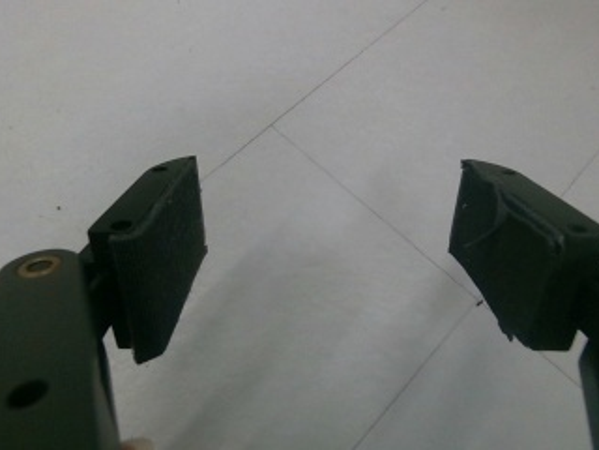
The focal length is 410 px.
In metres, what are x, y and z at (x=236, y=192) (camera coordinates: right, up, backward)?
(-0.022, 0.011, -0.141)

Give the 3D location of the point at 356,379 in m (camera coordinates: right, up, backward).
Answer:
(0.016, -0.044, -0.117)

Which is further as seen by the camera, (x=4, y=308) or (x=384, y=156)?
(x=384, y=156)

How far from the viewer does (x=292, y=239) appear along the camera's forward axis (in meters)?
0.134

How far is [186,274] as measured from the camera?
0.103m

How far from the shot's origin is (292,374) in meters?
0.118

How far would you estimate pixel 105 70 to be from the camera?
16.4cm

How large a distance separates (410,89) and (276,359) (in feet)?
0.367

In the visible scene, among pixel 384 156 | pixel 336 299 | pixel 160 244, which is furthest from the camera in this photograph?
pixel 384 156

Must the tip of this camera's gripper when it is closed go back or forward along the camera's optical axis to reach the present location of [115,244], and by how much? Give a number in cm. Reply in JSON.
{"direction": "back", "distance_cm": 3.2}

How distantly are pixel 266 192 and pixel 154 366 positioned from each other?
65mm

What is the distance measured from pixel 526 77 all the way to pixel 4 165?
200 mm

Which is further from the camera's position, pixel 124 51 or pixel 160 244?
pixel 124 51

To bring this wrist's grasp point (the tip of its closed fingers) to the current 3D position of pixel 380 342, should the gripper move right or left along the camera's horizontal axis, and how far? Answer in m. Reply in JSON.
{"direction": "right", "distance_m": 0.019}

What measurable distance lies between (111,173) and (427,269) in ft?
0.373

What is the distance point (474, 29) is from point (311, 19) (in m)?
0.069

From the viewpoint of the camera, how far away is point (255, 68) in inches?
6.42

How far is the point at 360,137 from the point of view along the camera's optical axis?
0.490ft

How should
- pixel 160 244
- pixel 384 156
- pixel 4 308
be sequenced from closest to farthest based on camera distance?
pixel 4 308 < pixel 160 244 < pixel 384 156

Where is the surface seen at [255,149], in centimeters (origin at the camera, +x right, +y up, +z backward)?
(-1.6, 2.8, -14.8)

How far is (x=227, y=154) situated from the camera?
147 millimetres

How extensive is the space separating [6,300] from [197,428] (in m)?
0.066

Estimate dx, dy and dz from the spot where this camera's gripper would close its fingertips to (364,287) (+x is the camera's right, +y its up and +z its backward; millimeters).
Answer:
(15, -24, -20)

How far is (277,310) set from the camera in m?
0.125

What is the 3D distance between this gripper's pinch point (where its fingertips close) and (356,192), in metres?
0.037

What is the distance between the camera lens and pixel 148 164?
5.76 inches

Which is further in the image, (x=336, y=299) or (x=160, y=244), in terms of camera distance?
(x=336, y=299)
